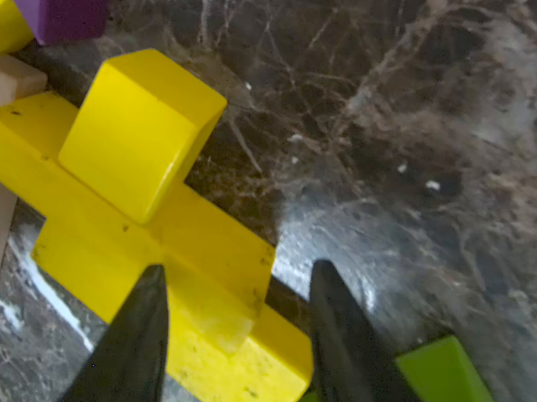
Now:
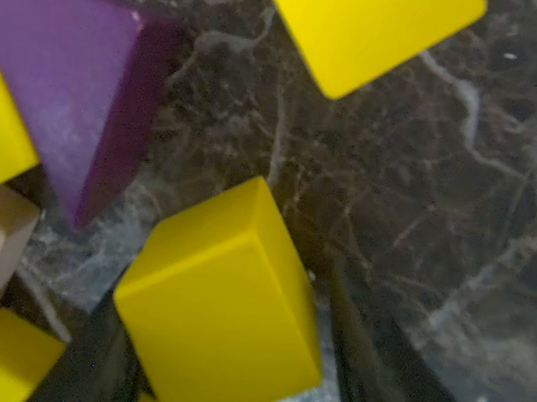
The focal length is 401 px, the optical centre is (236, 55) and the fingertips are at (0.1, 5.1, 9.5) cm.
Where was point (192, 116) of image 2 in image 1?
out of view
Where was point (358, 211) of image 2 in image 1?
[276, 25]
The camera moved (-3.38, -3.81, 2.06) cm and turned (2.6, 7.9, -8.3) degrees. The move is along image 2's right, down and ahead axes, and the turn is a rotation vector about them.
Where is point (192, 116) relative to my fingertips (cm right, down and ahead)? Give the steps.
In image 1: out of view, so can't triangulate
Depth ≈ 10.2 cm
Right of the camera ≈ -1.1 cm
Down from the camera ≈ 1.4 cm
From the fingertips = (right, down, depth) - fingertips = (-1.1, 1.4, 10.2) - (0.1, 5.1, 9.5) = (-1.2, -3.7, 0.7) cm
If I closed now, would that point be between the fingertips? no
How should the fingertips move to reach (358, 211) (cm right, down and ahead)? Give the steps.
In image 1: (276, 25)
Lens distortion: small
Without the rotation = (276, 25) rotated by (-2.6, -7.9, 8.3) degrees = (223, 45)
Disparity in y = 45 - 211 = -166 px
Pixels from centre = 45 - 55 = -10 px
Depth = (focal length * move down - pixels from centre * move ahead) / disparity = (401 * (-3.81) - (-10) * 2.06) / (-166) = (-1527.81 - (-20.6)) / (-166) = -1507.21 / (-166) = 9.1 cm
Right of the camera ≈ 2.8 cm
Down from the camera ≈ 3.3 cm
From the fingertips = (right, down, depth) - fingertips = (2.8, 3.3, 9.1) - (0.1, 5.1, 9.5) = (2.7, -1.8, -0.4) cm
If I closed now, would that point be between the fingertips? maybe
